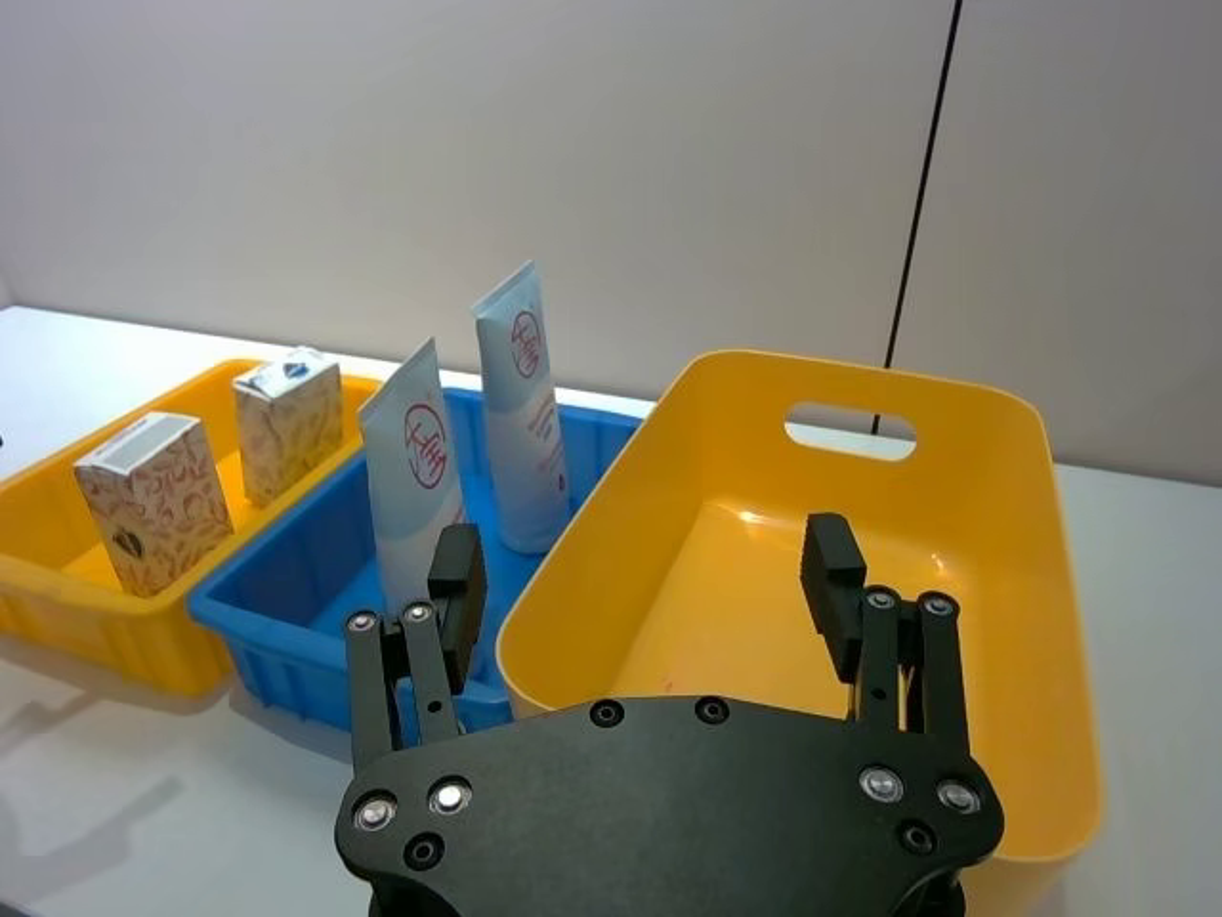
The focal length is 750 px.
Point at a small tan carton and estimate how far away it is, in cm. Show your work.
Pixel: (287, 426)
Edge pixels: (239, 429), (340, 423)
Apparent size = √((340 − 239)² + (429 − 423)²) = 101 px
Actual size ≈ 6.4 cm
Distance = focal length × actual size ÷ apparent size = 750 × 6.4 ÷ 101 = 47.5 cm
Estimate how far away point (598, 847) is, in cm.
10.0
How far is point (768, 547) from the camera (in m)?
0.463
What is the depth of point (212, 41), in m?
0.599
